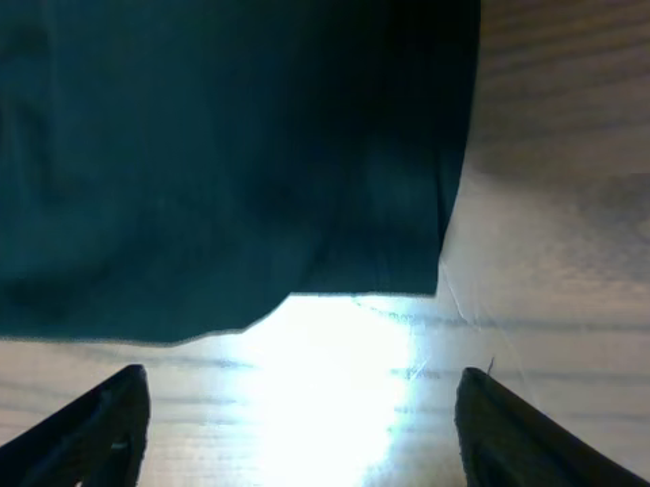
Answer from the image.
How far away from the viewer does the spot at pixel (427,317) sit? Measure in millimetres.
173 millimetres
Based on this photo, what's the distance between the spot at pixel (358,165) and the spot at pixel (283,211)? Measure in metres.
0.033 metres
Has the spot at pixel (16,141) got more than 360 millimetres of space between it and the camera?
no
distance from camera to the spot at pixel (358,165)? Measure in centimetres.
16.0 centimetres
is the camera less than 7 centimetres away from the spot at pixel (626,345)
no
